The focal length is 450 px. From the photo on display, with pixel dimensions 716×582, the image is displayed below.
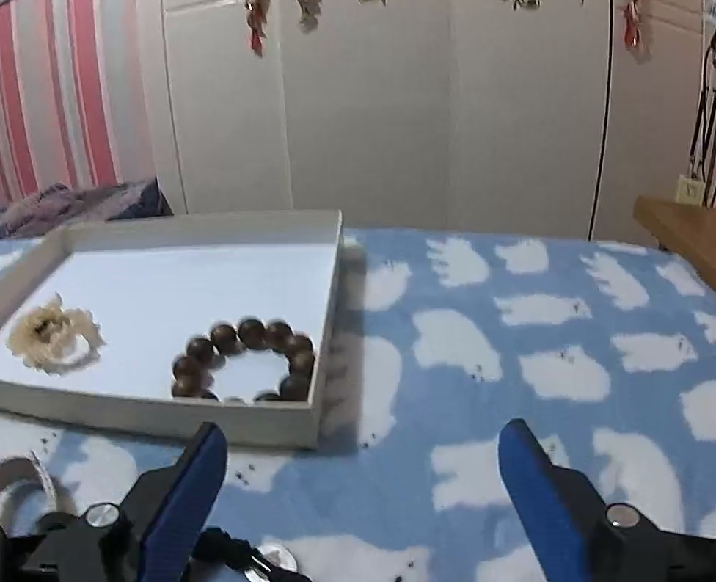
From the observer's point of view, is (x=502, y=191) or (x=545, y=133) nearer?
(x=545, y=133)

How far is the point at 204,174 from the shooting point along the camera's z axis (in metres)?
1.151

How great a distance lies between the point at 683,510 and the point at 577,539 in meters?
0.180

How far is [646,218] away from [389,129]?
0.675 metres

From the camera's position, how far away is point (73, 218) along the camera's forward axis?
118.4cm

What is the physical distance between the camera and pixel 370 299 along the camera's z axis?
351 millimetres

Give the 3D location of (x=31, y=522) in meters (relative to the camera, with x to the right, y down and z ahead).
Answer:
(-0.177, 0.124, 0.172)

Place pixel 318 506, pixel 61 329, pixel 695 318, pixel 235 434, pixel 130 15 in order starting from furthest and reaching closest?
pixel 130 15, pixel 695 318, pixel 61 329, pixel 235 434, pixel 318 506

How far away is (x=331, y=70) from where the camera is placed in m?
0.989

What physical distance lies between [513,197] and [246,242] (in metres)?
0.868

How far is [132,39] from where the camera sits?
1477 mm

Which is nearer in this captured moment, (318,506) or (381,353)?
(318,506)

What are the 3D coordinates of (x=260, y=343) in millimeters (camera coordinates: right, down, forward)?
(-65, 35, 296)

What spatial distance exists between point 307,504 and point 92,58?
205.7cm

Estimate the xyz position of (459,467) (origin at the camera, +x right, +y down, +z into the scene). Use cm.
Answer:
(5.2, 9.0, 21.5)

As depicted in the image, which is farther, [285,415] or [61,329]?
[61,329]

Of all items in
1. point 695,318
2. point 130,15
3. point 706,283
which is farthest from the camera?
point 130,15

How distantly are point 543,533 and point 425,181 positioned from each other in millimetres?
1097

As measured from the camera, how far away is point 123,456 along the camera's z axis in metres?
0.220

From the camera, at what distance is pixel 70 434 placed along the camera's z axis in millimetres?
230

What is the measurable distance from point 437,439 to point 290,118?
3.256ft

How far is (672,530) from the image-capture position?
0.528 feet

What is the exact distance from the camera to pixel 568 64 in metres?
0.909
